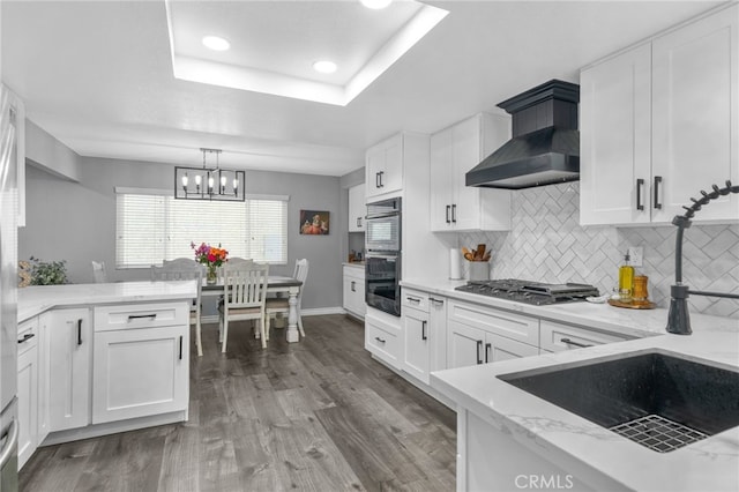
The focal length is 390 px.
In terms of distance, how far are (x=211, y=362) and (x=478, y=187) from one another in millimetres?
3072

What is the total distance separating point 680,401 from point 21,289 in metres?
3.69

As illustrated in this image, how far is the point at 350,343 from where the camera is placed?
4.68 m

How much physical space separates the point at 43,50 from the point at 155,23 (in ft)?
2.47

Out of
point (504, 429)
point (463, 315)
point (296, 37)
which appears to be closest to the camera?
point (504, 429)

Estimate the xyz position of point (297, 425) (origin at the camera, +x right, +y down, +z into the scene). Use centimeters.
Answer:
(-48, 119, 260)

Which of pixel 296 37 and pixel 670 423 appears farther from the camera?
pixel 296 37

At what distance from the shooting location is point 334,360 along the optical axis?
13.1 ft

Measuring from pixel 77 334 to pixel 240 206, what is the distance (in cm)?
391

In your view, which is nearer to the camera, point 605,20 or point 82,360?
point 605,20

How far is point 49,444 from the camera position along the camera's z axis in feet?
7.63

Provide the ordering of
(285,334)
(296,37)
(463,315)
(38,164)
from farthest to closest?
1. (285,334)
2. (38,164)
3. (463,315)
4. (296,37)

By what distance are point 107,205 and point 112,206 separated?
0.18ft

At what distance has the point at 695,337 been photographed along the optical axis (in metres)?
1.37

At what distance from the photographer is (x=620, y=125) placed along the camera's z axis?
2.01m

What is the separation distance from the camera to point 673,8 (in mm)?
1657

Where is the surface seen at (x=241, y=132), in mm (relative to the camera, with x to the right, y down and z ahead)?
(-1193, -1063, 3662)

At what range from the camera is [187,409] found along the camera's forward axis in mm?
2650

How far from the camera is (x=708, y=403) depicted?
1051 mm

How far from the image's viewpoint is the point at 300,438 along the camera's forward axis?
243 cm

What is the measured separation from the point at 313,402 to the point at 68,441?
152cm

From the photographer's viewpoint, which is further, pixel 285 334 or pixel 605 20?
pixel 285 334

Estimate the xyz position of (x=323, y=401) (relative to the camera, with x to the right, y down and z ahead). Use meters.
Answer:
(-0.35, 1.19, 2.99)
